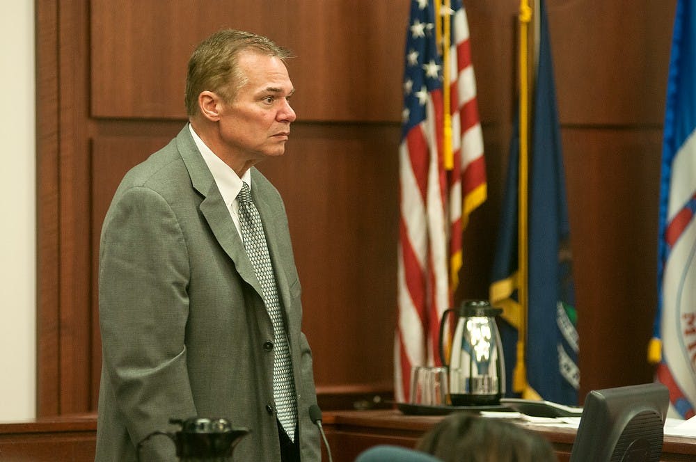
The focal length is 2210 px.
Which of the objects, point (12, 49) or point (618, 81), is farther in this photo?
point (618, 81)

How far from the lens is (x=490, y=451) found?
2.71m

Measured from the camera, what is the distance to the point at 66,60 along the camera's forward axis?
7902 mm

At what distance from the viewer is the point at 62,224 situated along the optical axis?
25.8 feet

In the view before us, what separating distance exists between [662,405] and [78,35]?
3.99 metres

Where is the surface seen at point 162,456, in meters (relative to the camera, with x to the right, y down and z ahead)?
(-0.41, 0.50, 4.89)

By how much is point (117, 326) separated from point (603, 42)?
475 centimetres

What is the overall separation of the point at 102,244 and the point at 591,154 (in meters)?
4.53

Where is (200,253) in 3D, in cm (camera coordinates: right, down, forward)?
(-34, 5, 514)

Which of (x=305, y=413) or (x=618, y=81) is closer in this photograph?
(x=305, y=413)

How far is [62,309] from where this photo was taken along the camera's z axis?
309 inches

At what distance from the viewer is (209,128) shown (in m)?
5.52

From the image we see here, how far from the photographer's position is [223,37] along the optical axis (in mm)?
5547

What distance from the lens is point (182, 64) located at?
8172 mm

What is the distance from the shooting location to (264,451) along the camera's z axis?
5.29 metres

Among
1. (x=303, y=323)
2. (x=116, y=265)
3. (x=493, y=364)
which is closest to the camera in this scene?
(x=116, y=265)

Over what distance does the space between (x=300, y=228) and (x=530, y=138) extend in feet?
3.20

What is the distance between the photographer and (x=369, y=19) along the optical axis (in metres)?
8.70

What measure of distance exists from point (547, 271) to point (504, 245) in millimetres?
224

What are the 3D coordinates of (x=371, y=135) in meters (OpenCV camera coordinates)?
(0.09, -0.38, 8.73)

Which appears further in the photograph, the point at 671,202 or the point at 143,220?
the point at 671,202

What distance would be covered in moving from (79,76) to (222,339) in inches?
117

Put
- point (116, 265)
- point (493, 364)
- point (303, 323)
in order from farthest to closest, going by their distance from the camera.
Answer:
point (303, 323), point (493, 364), point (116, 265)
